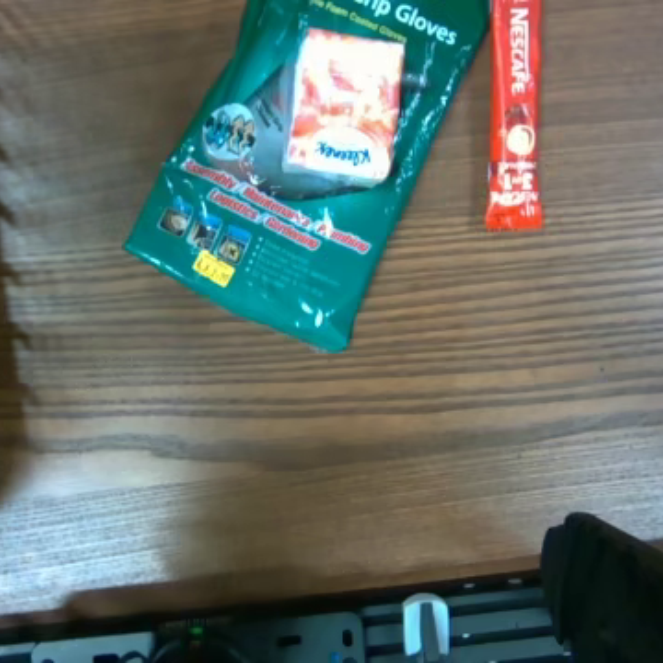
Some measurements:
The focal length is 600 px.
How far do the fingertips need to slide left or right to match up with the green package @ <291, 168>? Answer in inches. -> 0.5 right
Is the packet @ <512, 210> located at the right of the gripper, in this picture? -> yes
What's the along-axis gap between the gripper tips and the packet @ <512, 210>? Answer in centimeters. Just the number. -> 27.0
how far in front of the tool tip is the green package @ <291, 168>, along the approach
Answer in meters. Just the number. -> 0.256
